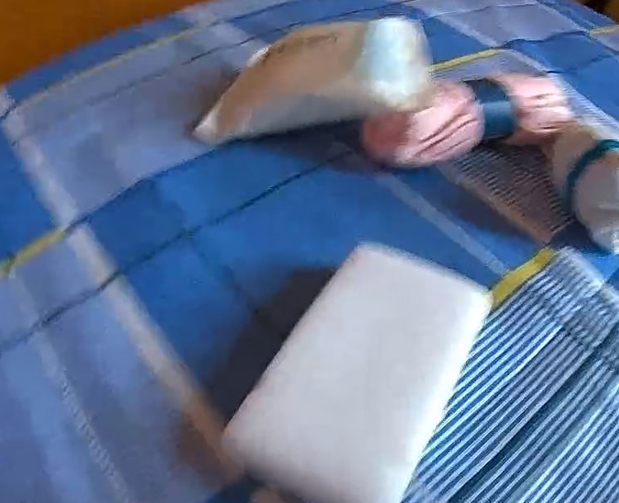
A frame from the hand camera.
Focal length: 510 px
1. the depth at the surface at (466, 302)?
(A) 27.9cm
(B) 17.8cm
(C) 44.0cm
B
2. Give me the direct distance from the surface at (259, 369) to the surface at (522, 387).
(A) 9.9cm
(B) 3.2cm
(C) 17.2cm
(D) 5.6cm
A
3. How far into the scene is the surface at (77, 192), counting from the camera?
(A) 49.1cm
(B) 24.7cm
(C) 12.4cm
B
